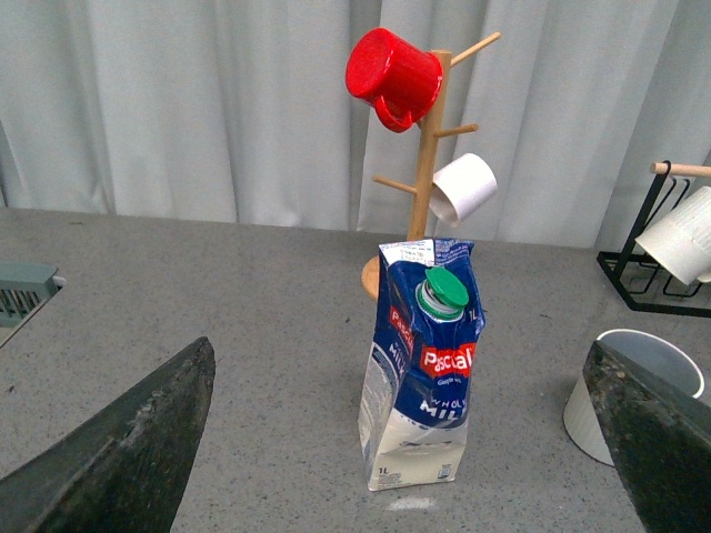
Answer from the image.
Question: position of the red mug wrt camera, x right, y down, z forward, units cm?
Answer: (3.7, -17.8, 40.1)

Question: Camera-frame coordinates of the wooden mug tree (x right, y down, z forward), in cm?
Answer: (8.0, -15.8, 47.2)

